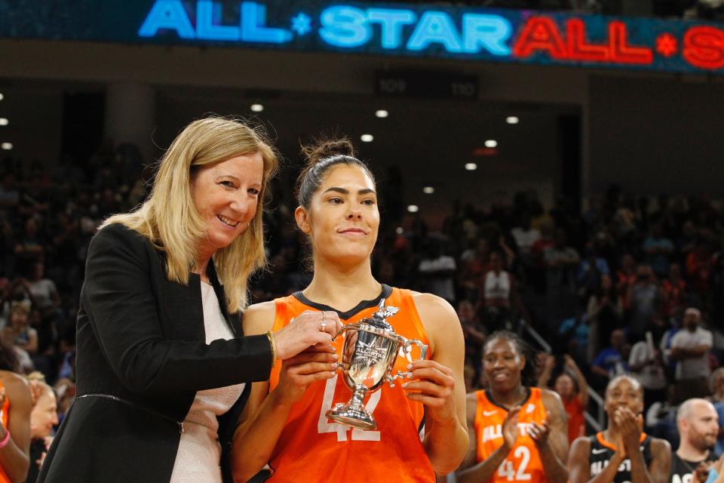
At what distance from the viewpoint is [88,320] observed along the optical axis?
237 centimetres

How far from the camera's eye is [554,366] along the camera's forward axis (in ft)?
36.0

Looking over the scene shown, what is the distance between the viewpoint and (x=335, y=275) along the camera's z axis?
2.95 metres

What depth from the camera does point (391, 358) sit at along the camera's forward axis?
2.56 meters

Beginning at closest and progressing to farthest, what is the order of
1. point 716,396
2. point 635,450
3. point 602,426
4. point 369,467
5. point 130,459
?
point 130,459, point 369,467, point 635,450, point 716,396, point 602,426

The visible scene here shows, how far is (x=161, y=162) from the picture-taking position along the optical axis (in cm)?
258

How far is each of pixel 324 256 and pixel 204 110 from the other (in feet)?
49.5

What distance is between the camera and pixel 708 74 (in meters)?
15.1

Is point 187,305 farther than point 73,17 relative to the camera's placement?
No

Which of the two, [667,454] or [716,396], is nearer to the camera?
[667,454]

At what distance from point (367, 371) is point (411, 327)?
1.03 feet

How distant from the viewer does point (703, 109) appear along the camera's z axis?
18031mm

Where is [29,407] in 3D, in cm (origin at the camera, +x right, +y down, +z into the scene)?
(-156, 78, 460)

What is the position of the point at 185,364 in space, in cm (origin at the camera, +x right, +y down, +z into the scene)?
(-40, 28, 220)

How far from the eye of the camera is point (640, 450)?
17.5 feet

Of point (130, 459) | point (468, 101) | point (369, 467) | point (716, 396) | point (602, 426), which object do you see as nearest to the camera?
point (130, 459)

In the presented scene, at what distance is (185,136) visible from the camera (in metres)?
2.53

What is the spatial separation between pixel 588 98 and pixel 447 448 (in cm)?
1519

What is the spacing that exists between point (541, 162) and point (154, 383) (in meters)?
18.6

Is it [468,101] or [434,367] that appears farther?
[468,101]

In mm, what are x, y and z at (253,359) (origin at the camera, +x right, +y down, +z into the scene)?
(-251, 273, 2260)

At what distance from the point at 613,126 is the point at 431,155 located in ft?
13.7

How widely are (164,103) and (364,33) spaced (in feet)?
14.3
